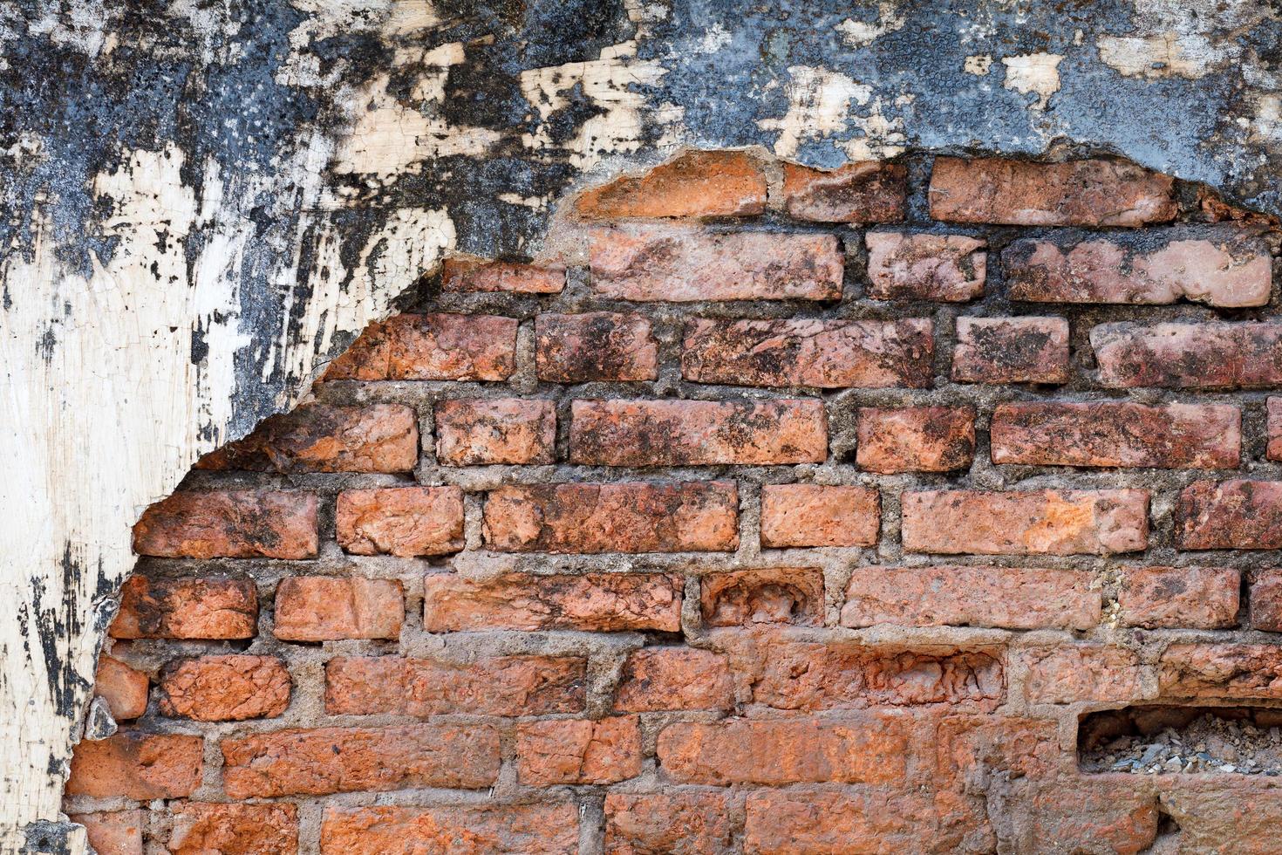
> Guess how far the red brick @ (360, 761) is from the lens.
112.6 cm
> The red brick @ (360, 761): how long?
22.3 cm
